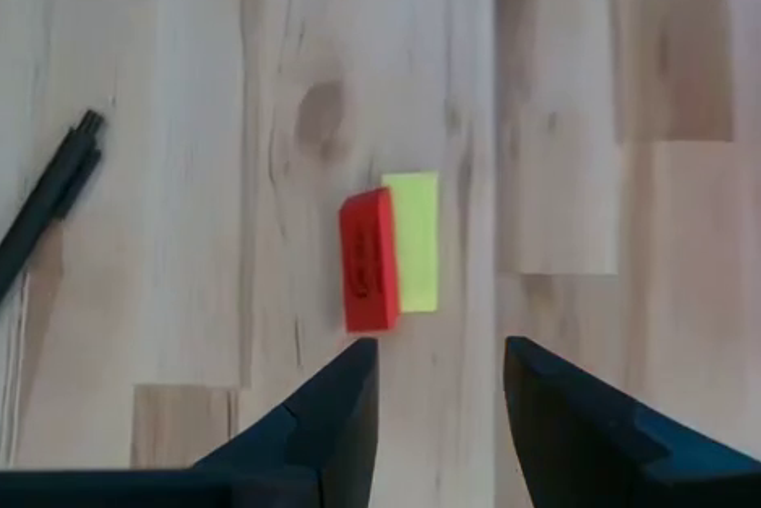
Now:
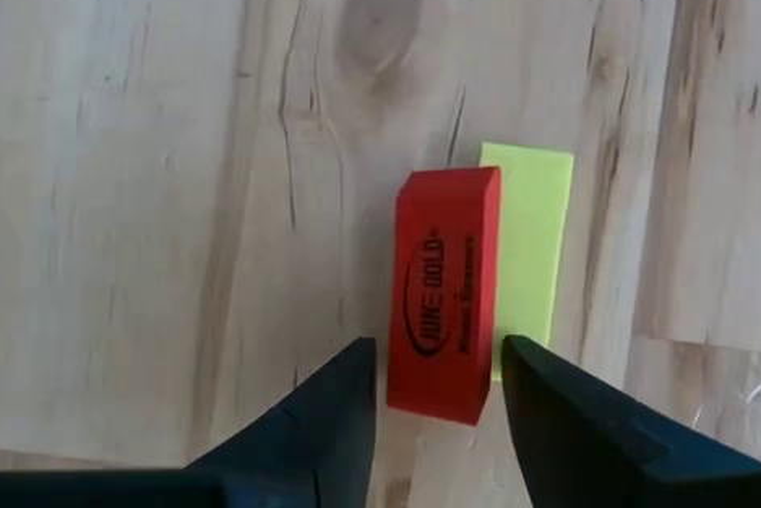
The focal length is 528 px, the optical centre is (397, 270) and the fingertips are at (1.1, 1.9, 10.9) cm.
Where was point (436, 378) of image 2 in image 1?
[368, 309]
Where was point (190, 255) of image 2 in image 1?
[229, 262]
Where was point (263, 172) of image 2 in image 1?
[264, 208]
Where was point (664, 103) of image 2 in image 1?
[494, 136]
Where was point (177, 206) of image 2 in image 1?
[220, 235]
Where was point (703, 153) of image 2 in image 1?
[524, 159]
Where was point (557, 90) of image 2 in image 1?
[427, 137]
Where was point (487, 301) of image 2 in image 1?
[390, 263]
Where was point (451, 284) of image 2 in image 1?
[370, 255]
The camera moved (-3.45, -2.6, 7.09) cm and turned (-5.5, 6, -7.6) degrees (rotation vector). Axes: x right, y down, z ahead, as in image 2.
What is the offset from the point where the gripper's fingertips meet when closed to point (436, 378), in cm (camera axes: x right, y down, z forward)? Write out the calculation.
Same point in image 1: (368, 309)
Lens distortion: small
Without the rotation = (368, 309) rotated by (5.5, -6, 7.6) degrees = (311, 251)
Shift in y = 251 - 378 = -127 px
Pixels from centre = 251 - 270 = -19 px
Depth = (focal length * move down - pixels from centre * move ahead) / shift = (528 * (-2.6) - (-19) * 7.09) / (-127) = (-1372.8 - (-134.71)) / (-127) = -1238.09 / (-127) = 9.7 cm
Right of the camera = (x - centre x) * depth / focal length = (436 - 397) * 9.7 / 528 = 0.7 cm
Down from the camera = (y - centre y) * depth / focal length = (378 - 270) * 9.7 / 528 = 2.0 cm
From the fingertips = (right, down, depth) - fingertips = (0.7, 2.0, 9.7) - (1.1, 1.9, 10.9) = (-0.4, 0.1, -1.2) cm
Between the fingers? yes
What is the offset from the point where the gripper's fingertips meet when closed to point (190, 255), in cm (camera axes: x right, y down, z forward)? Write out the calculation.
Same point in image 1: (229, 262)
Lens distortion: small
Without the rotation = (229, 262) rotated by (5.5, -6, 7.6) degrees = (170, 183)
Shift in y = 183 - 255 = -72 px
Pixels from centre = 183 - 270 = -87 px
Depth = (focal length * move down - pixels from centre * move ahead) / shift = (528 * (-2.6) - (-87) * 7.09) / (-72) = (-1372.8 - (-616.83)) / (-72) = -755.97 / (-72) = 10.5 cm
Right of the camera = (x - centre x) * depth / focal length = (190 - 397) * 10.5 / 528 = -4.1 cm
Down from the camera = (y - centre y) * depth / focal length = (255 - 270) * 10.5 / 528 = -0.3 cm
From the fingertips = (right, down, depth) - fingertips = (-4.1, -0.3, 10.5) - (1.1, 1.9, 10.9) = (-5.2, -2.2, -0.4) cm
Between the fingers? no
